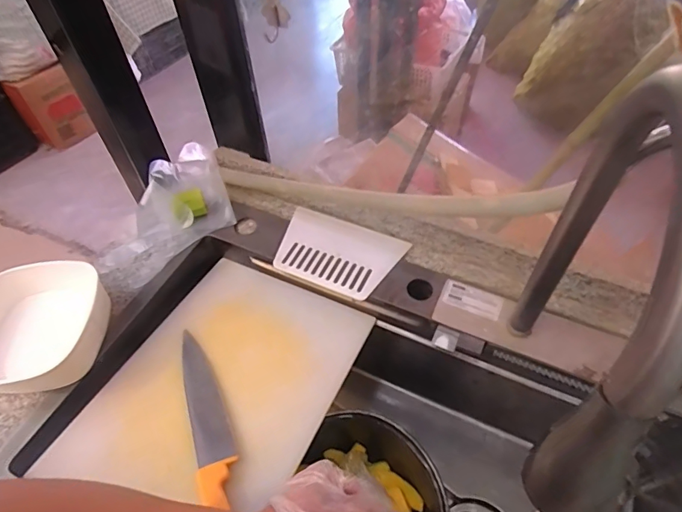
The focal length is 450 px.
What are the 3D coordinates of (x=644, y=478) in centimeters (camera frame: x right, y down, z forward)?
(43.0, 31.5, 63.4)

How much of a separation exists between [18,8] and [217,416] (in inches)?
69.65

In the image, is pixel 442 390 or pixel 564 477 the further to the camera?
pixel 442 390

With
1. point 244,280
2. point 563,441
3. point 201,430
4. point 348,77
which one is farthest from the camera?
point 348,77

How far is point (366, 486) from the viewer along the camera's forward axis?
401 millimetres

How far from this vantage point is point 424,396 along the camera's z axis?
761 millimetres

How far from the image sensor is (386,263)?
2.136 ft

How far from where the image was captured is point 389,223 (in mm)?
675

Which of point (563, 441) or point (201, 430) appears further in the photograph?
point (201, 430)

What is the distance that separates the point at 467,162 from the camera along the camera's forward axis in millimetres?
1425

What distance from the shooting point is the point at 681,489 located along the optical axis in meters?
0.56

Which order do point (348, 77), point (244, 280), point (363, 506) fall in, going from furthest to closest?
1. point (348, 77)
2. point (244, 280)
3. point (363, 506)

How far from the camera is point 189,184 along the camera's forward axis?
30.03 inches

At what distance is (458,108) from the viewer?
173.1 centimetres

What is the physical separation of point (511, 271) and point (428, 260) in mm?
115

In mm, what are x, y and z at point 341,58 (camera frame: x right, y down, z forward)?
(0, -749, 1702)

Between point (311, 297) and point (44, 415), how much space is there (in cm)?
37.4

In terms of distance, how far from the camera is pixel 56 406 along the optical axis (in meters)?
0.54

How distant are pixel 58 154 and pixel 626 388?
254.5 centimetres

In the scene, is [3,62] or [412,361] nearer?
[412,361]

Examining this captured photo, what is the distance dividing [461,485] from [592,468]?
525mm

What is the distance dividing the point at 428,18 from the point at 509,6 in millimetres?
825

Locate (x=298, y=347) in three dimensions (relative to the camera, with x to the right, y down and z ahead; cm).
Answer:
(-6.0, 13.1, 64.1)
